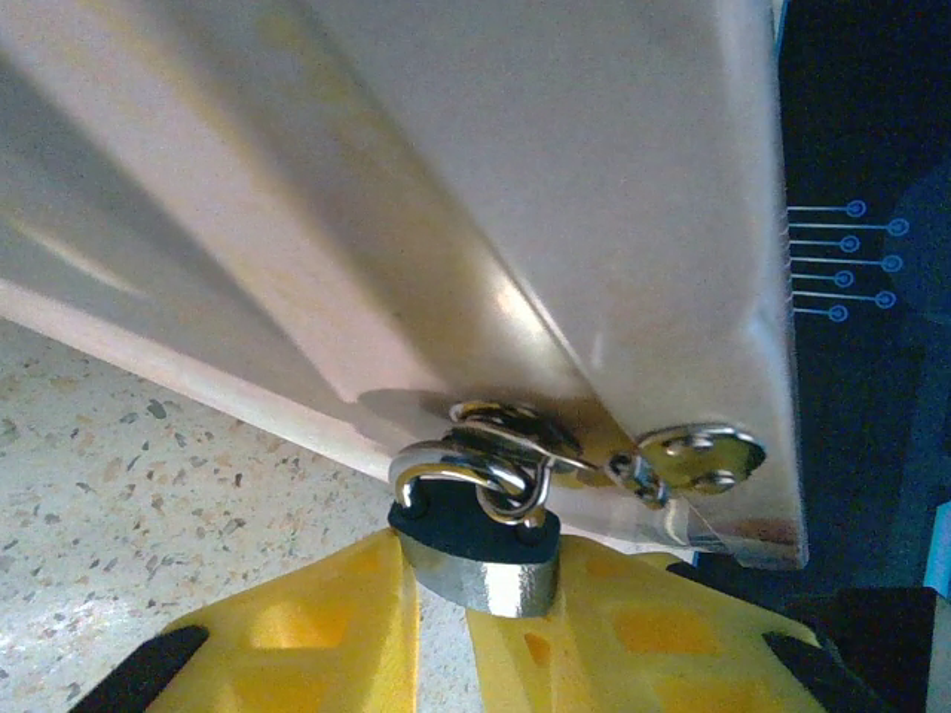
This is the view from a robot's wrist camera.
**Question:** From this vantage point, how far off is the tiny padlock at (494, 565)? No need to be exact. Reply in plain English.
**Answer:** From the lens, the tiny padlock at (494, 565) is about 8 cm away.

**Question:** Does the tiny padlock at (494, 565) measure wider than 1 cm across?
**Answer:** yes

